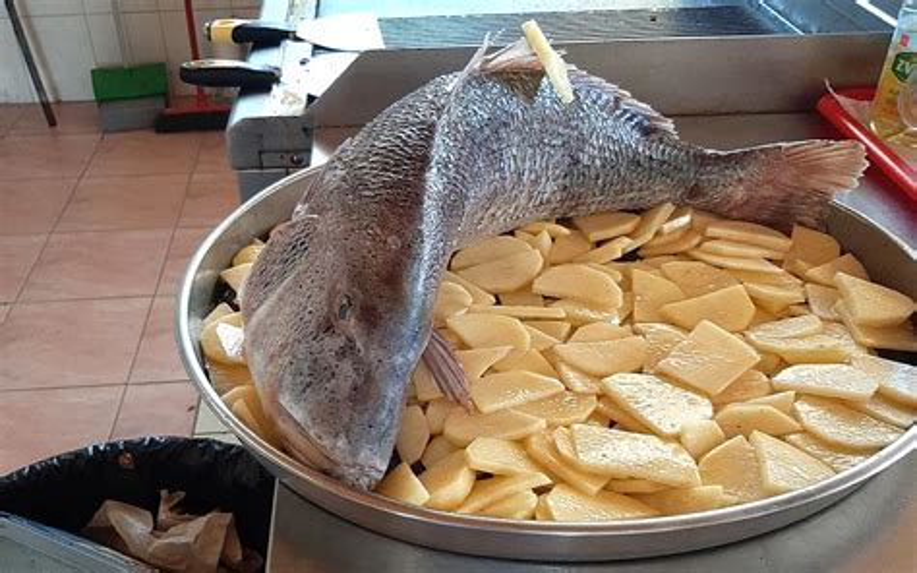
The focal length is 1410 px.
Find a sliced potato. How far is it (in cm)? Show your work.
Location: (633, 455)
Edge pixels: (573, 440), (697, 473)
Size in pixels = sqrt((697 - 573)^2 + (473 - 440)^2) = 128 px
Physical size: about 8.5 cm
Distance from the camera = focal length * physical size / size in pixels = 1410 * 8.5 / 128 = 93.6 cm
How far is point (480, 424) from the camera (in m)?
0.971
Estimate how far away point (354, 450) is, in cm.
88.5
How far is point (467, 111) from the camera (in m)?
1.148
